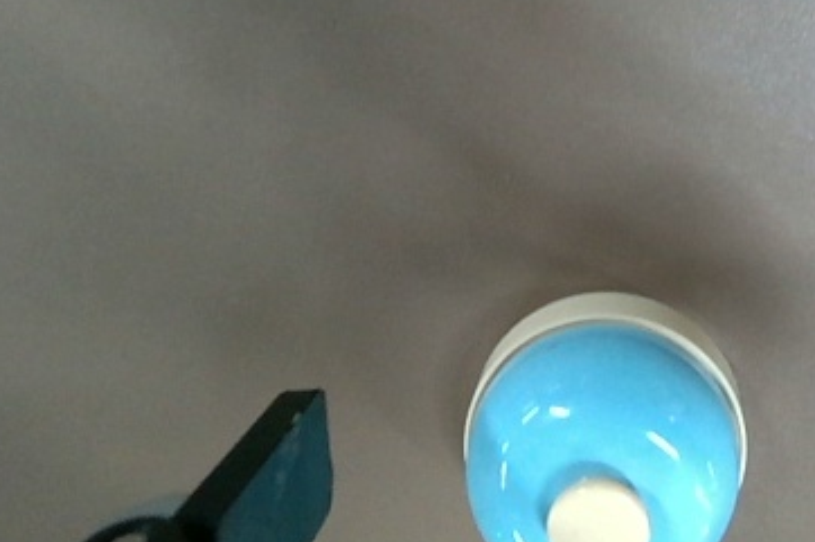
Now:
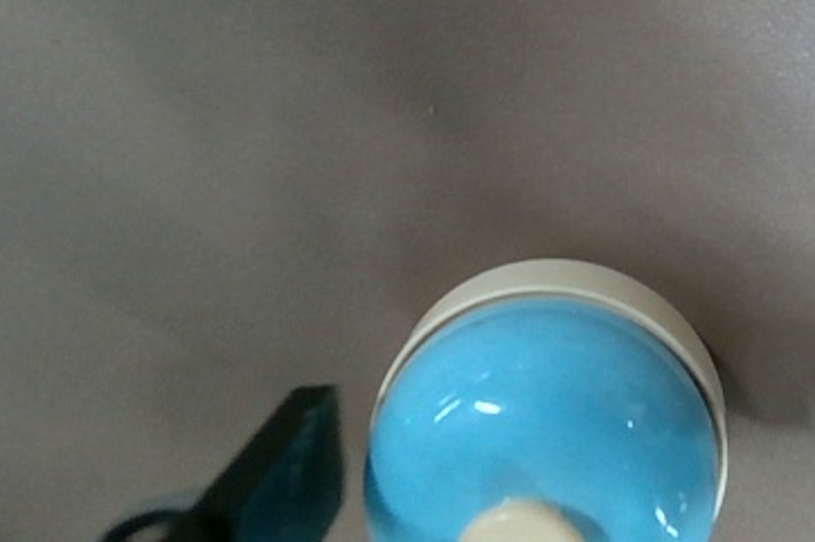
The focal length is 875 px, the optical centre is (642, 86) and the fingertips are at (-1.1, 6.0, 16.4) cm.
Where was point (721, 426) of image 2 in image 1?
[739, 420]
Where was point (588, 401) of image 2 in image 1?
[640, 405]
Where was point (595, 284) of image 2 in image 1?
[639, 311]
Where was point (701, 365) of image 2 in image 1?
[721, 370]
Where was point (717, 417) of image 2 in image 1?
[735, 413]
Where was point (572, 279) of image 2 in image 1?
[622, 309]
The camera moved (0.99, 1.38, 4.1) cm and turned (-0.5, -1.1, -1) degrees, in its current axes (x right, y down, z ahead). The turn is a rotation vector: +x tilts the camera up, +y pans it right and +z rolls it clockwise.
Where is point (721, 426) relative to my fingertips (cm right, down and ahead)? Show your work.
Same point in image 1: (739, 420)
Lens distortion: small
Without the rotation = (739, 420) rotated by (0.5, 1.1, 1) degrees = (750, 414)
Shift in x = 750 - 721 = 29 px
Pixels from centre = 750 - 642 = 108 px
Depth = (focal length * move right - pixels from centre * move ahead) / shift = (875 * 0.99 - 108 * 4.1) / 29 = (866.25 - 442.8) / 29 = 423.45 / 29 = 14.6 cm
Right of the camera = (x - centre x) * depth / focal length = (721 - 642) * 14.6 / 875 = 1.3 cm
Down from the camera = (y - centre y) * depth / focal length = (426 - 86) * 14.6 / 875 = 5.7 cm
Offset = (right, down, depth) - fingertips = (1.3, 5.7, 14.6) - (-1.1, 6.0, 16.4) = (2.4, -0.3, -1.8) cm
Between the fingers? maybe
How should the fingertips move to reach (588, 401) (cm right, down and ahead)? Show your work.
Same point in image 1: (640, 405)
Lens distortion: small
Without the rotation = (640, 405) rotated by (0.5, 1.1, 1) degrees = (651, 396)
Shift in x = 651 - 588 = 63 px
Pixels from centre = 651 - 642 = 9 px
Depth = (focal length * move right - pixels from centre * move ahead) / shift = (875 * 0.99 - 9 * 4.1) / 63 = (866.25 - 36.9) / 63 = 829.35 / 63 = 13.2 cm
Right of the camera = (x - centre x) * depth / focal length = (588 - 642) * 13.2 / 875 = -0.8 cm
Down from the camera = (y - centre y) * depth / focal length = (401 - 86) * 13.2 / 875 = 4.8 cm
Offset = (right, down, depth) - fingertips = (-0.8, 4.8, 13.2) - (-1.1, 6.0, 16.4) = (0.3, -1.2, -3.2) cm
Between the fingers? maybe
